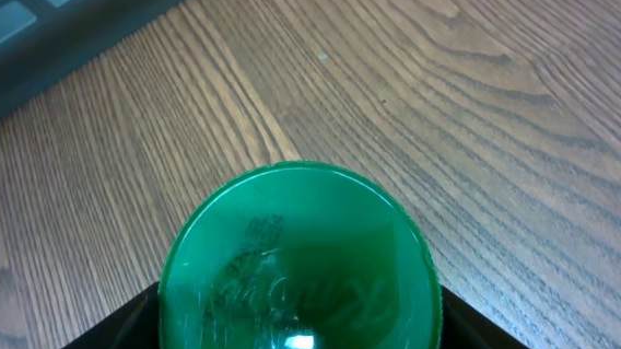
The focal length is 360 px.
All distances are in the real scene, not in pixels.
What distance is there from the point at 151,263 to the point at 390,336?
140 millimetres

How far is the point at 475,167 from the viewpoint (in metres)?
0.170

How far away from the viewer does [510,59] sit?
0.614 feet

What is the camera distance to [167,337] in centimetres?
7.4

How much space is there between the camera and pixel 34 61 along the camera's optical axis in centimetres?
19.6

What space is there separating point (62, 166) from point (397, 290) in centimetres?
20.7

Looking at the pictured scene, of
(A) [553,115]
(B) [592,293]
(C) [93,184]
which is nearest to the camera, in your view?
(B) [592,293]

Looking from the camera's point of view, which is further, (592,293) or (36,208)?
(36,208)

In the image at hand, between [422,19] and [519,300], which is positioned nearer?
[519,300]

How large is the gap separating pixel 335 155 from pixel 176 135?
90 millimetres

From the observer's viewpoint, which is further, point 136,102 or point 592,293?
point 136,102

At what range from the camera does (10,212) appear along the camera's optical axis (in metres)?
0.195

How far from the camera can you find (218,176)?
18.6 cm

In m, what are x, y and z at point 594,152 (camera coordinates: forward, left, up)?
(0.166, -0.131, 0.010)

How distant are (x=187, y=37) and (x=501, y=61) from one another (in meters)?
0.183

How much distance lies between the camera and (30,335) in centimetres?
17.1

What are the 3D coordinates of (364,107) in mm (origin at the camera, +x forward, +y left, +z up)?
(188, -28, 35)

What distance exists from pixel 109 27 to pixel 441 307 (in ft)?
0.767

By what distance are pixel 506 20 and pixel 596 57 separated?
1.86 inches

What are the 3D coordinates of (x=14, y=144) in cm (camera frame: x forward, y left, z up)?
(21.0, 18.0, 1.8)

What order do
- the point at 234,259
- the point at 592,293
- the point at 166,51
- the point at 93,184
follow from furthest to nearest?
the point at 166,51 > the point at 93,184 > the point at 592,293 > the point at 234,259

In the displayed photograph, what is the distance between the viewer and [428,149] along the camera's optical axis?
0.579 feet

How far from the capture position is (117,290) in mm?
173
